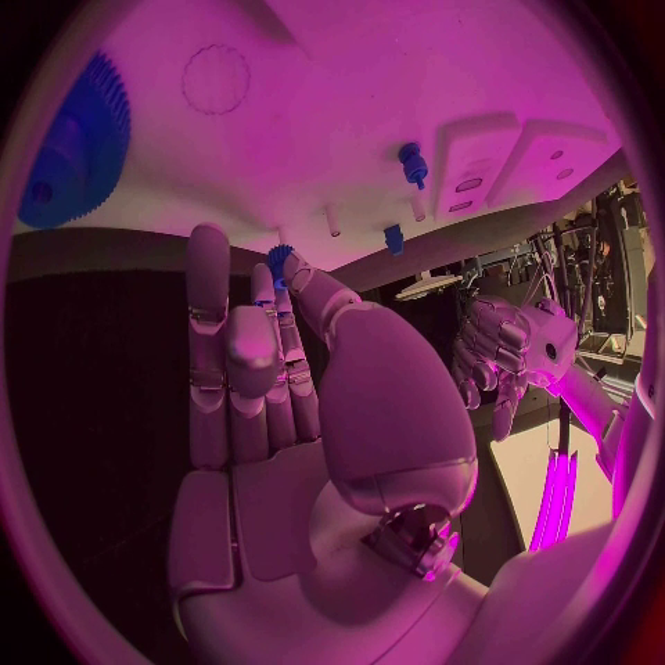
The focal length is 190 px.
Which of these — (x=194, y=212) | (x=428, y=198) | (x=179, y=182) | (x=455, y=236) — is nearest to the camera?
(x=179, y=182)

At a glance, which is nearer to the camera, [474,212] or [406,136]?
[406,136]

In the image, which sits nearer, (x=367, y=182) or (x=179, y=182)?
(x=179, y=182)

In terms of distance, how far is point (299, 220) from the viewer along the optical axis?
0.450ft

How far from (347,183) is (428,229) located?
156 mm

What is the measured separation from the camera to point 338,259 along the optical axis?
254mm

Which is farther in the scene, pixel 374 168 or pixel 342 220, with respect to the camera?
pixel 342 220

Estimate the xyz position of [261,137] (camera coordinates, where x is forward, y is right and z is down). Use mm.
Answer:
(61, -29, -68)

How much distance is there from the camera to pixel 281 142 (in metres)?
0.067

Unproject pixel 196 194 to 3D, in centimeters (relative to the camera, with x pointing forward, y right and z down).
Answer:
(7.5, -7.0, -5.9)

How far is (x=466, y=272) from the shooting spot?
1182 mm

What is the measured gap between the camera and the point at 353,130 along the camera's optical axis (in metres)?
0.069

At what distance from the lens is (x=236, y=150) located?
62 millimetres

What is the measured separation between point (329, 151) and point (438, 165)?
7.8 centimetres

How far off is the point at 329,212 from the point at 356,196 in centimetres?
2.3

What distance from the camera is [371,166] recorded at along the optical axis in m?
0.095

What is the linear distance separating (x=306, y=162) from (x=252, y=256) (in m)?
0.121

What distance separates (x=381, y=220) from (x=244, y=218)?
0.413 feet

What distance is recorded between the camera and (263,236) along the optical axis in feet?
0.464

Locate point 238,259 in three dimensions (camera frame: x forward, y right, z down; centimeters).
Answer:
(17.7, -9.2, -6.1)

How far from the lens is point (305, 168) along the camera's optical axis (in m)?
0.087

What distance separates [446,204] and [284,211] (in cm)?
14.0

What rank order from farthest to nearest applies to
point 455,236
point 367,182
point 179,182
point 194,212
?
point 455,236 > point 367,182 > point 194,212 > point 179,182
